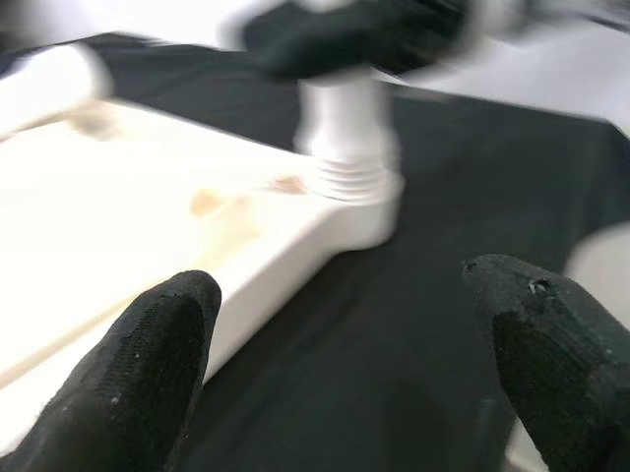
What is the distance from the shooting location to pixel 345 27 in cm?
14.8

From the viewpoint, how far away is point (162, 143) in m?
0.332

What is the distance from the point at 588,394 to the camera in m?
0.060

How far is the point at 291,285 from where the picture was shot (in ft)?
0.692

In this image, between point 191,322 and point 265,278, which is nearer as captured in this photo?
point 191,322

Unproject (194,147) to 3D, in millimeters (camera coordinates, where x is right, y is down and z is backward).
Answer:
(-102, -69, -319)

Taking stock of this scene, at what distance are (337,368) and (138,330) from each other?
125 millimetres

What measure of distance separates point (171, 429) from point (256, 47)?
0.141 meters

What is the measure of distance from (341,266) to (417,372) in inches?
2.96

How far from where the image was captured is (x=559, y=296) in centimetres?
7.0

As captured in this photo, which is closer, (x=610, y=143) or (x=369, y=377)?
(x=369, y=377)

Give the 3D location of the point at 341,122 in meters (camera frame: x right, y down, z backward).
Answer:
(0.010, -0.056, -0.201)

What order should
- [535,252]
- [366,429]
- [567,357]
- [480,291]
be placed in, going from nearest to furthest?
[567,357] < [480,291] < [366,429] < [535,252]

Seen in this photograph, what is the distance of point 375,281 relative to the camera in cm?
22.2

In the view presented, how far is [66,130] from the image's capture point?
331 millimetres

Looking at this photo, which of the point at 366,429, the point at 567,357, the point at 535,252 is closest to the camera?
the point at 567,357

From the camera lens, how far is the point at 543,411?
0.230 feet

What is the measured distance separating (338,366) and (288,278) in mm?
51

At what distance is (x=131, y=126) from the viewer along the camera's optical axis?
352mm

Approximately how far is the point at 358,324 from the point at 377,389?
0.118 feet

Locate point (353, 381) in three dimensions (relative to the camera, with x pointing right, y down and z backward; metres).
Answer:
(0.014, 0.064, -0.175)

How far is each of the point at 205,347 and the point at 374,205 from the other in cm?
15.2

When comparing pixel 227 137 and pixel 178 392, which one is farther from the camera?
pixel 227 137
